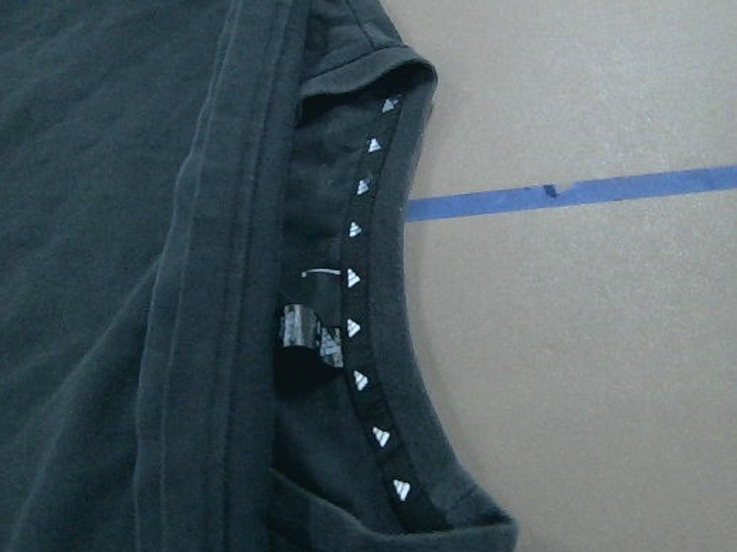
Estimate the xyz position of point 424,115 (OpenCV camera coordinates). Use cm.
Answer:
(2.2, -6.4, 26.1)

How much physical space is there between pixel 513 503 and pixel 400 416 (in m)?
0.04

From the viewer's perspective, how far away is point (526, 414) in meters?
0.20

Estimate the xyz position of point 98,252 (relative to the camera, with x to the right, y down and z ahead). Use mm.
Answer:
(-103, -9, 256)

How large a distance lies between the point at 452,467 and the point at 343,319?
0.198 ft

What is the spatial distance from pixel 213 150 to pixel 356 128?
2.24 inches

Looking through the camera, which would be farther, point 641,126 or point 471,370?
point 641,126

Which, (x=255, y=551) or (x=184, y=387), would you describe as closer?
(x=255, y=551)

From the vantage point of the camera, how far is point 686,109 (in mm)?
246

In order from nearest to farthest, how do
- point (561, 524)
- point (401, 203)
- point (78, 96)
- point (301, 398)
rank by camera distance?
1. point (561, 524)
2. point (301, 398)
3. point (401, 203)
4. point (78, 96)

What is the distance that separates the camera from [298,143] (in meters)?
0.26

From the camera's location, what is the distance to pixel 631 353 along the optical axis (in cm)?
20.5

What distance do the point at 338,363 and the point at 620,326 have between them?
0.09 m

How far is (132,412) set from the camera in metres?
0.22

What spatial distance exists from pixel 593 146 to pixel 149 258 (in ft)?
0.57

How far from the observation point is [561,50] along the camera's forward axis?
27.2 centimetres

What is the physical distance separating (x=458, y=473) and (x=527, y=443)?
0.077 feet

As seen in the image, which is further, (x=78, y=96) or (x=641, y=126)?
(x=78, y=96)

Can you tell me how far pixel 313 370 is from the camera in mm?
213

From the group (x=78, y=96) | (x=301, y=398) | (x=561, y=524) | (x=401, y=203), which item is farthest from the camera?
(x=78, y=96)

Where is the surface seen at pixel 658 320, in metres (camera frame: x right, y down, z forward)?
(0.094, 0.015, 0.209)

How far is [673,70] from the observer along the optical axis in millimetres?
257

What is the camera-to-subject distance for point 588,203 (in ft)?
0.77
